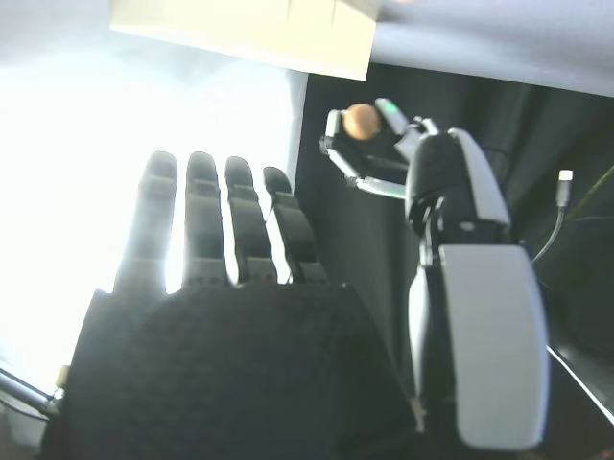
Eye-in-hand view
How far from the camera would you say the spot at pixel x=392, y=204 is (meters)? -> 0.856 meters
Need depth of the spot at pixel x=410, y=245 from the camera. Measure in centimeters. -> 85.4 centimeters
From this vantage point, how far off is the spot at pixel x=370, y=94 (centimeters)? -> 84.4 centimeters
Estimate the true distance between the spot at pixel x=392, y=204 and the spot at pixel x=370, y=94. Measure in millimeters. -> 314 millimeters
